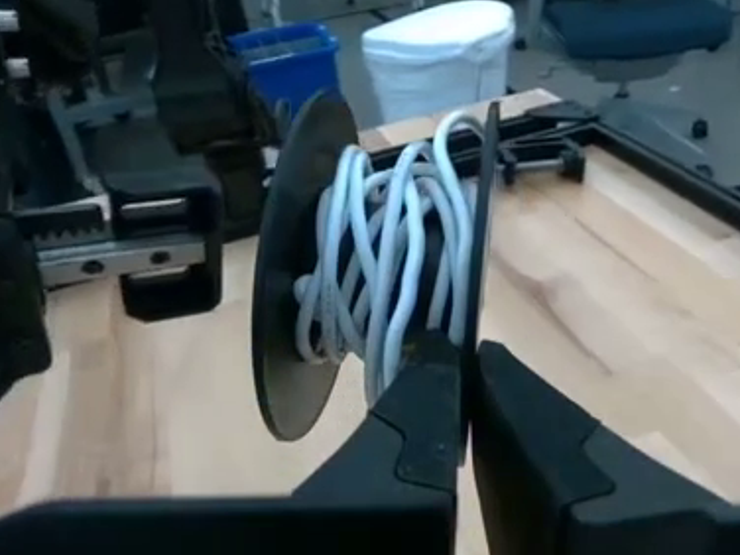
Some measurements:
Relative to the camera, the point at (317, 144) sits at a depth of 13.5 centimeters.
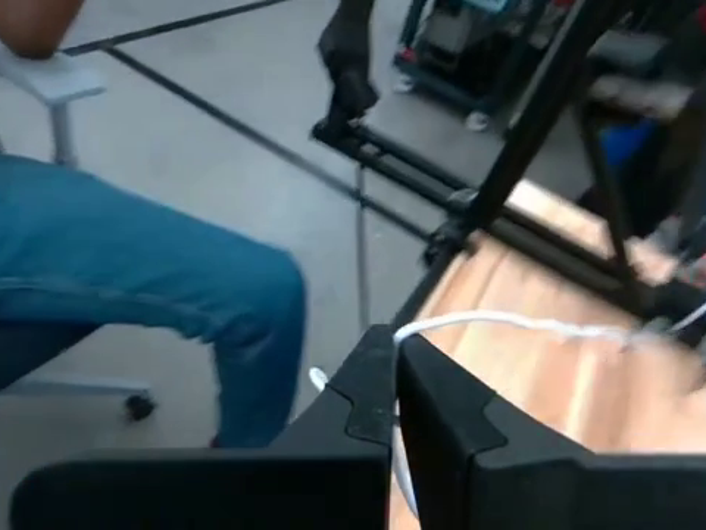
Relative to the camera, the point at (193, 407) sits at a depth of 113.9 centimeters.
